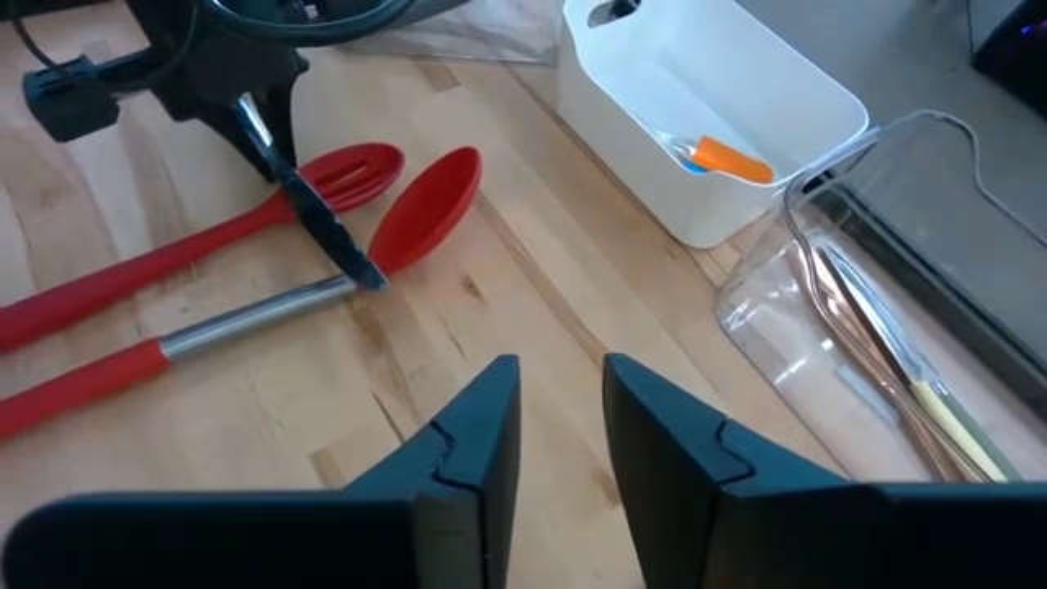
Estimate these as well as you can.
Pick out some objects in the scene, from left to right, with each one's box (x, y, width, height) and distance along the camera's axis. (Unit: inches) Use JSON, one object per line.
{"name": "red spoon", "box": [0, 147, 481, 291], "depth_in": 12.6}
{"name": "red spoon", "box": [0, 144, 404, 209], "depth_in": 13.8}
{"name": "metal knife", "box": [236, 95, 152, 195], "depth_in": 12.4}
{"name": "clear plastic bag", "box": [345, 0, 219, 64], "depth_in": 18.3}
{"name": "white plastic bin", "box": [558, 0, 311, 249], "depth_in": 18.1}
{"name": "orange handled utensil", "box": [692, 136, 82, 47], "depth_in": 15.7}
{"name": "clear plastic container", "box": [717, 113, 330, 370], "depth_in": 13.4}
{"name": "metal knife", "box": [821, 247, 200, 236], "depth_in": 13.8}

